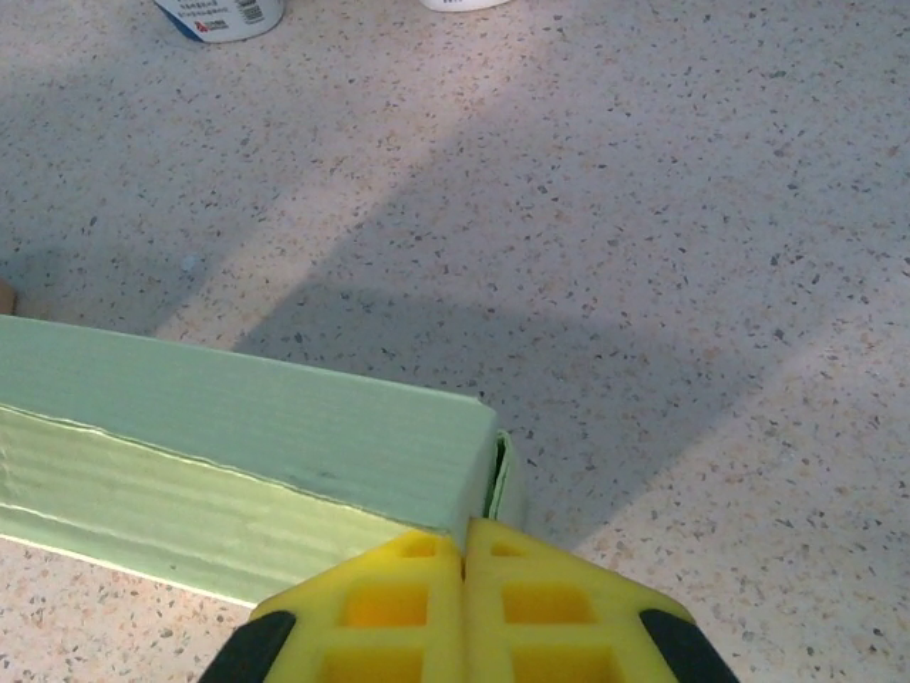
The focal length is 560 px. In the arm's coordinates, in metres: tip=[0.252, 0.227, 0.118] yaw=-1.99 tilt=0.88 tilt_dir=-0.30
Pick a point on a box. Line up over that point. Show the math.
Box: at (258, 429)
Spot straight below the gripper: (509, 573)
Error right in the picture ≈ -0.036 m
Error up in the picture ≈ 0.021 m
Picture right, in the arm's axes = (cos(yaw), sin(yaw)) = (cos(-1.99), sin(-1.99)) = (-0.407, -0.913)
Picture up, in the arm's axes = (-sin(yaw), cos(yaw)) = (0.913, -0.407)
Move = error right × picture right + error up × picture up = -0.036 × (-0.407, -0.913) + 0.021 × (0.913, -0.407) = (0.034, 0.024) m
New position = tip + move = (0.252, 0.227) + (0.034, 0.024) = (0.286, 0.251) m
Distance to move = √(0.034² + 0.024²) = 0.042 m
Lined up before the move (within 0.02 m)? 0.042 ≥ 0.02, so no
